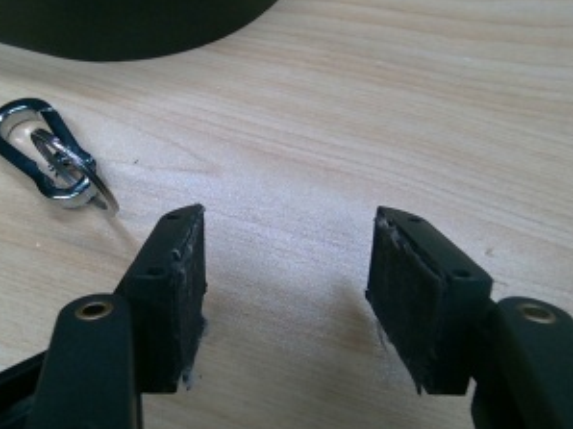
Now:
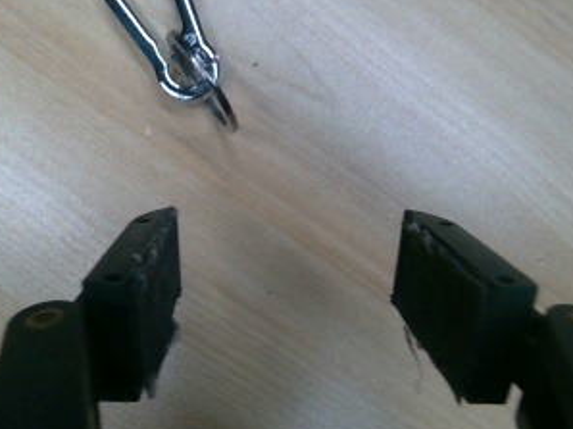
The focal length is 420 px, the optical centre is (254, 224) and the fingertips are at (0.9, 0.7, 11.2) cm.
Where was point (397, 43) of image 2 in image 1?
[259, 113]
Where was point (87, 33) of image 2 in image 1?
out of view
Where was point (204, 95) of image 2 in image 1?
[86, 190]
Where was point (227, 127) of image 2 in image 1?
[113, 214]
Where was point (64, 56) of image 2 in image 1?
out of view
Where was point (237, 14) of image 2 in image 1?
[110, 129]
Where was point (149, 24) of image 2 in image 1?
[31, 155]
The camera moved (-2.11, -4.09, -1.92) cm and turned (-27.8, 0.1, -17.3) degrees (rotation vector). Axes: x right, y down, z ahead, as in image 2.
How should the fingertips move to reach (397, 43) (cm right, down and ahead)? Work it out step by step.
Same point in image 1: (259, 113)
Lens distortion: small
Corrected for the turn = (259, 113) rotated by (27.8, -0.1, 17.3) degrees = (340, -148)
Parallax in y = -148 - 43 = -191 px
Pixels from centre = -148 - 224 = -372 px
Depth = (focal length · move down - pixels from centre · move ahead) / parallax = (420 · (-4.09) - (-372) · (-1.92)) / (-191) = (-1717.8 - 714.24) / (-191) = -2432.04 / (-191) = 12.7 cm
Right of the camera = (x - centre x) · depth / focal length = (397 - 254) · 12.7 / 420 = 4.3 cm
Down from the camera = (y - centre y) · depth / focal length = (43 - 224) · 12.7 / 420 = -5.5 cm
From the fingertips = (right, down, depth) - fingertips = (4.3, -5.5, 12.7) - (0.9, 0.7, 11.2) = (3.4, -6.2, 1.5) cm
If I closed now, would that point be between the fingertips? no
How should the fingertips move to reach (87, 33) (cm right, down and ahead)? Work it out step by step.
Same point in image 1: out of view, so can't triangulate
Depth ≈ 12.2 cm
Right of the camera = (x - centre x) · depth / focal length = (87 - 254) · 12.2 / 420 = -4.9 cm
Down from the camera = (y - centre y) · depth / focal length = (33 - 224) · 12.2 / 420 = -5.5 cm
From the fingertips = (right, down, depth) - fingertips = (-4.9, -5.5, 12.2) - (0.9, 0.7, 11.2) = (-5.8, -6.2, 1.0) cm
If I closed now, would that point be between the fingertips? no
